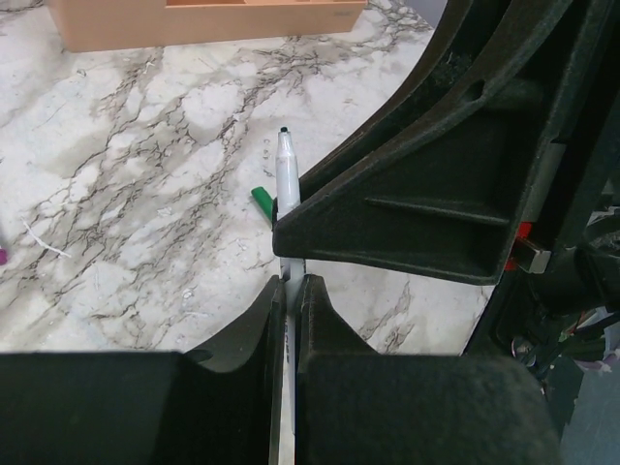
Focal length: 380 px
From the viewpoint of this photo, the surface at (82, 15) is 299 millimetres away.
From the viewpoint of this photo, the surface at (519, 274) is 411 millimetres away.
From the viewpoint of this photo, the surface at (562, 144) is 120 millimetres away.
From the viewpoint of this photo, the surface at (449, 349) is 351 millimetres away.
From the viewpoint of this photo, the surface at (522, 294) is 401 millimetres away.
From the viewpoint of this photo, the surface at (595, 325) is 403 millimetres away.
